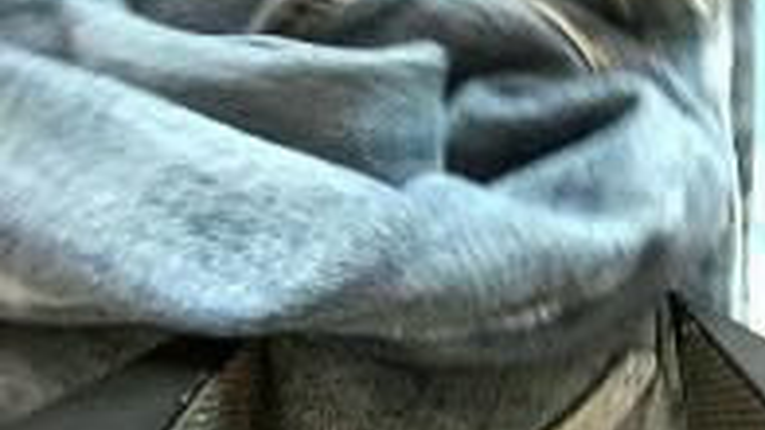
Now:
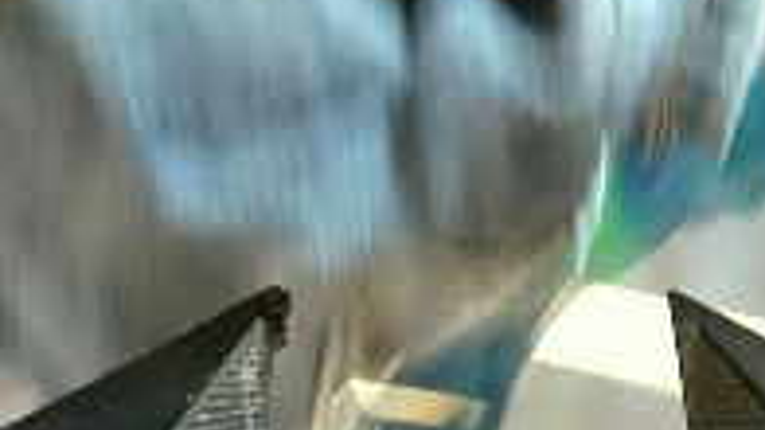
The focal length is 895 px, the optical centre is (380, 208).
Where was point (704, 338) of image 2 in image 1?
on the gripper
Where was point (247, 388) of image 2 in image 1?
on the gripper
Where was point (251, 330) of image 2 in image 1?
on the gripper
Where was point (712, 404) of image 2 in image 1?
on the gripper
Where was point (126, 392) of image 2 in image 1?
on the gripper
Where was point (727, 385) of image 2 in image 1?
on the gripper
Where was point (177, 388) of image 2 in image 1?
on the gripper
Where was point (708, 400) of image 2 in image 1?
on the gripper
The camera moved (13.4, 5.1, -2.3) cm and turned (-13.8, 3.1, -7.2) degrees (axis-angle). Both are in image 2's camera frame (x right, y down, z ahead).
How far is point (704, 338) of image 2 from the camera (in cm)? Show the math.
In image 1: it moves with the camera, so can't triangulate
Estimated depth ≈ 14.3 cm
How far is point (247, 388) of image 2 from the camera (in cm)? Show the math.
In image 1: it moves with the camera, so can't triangulate
Estimated depth ≈ 14.8 cm
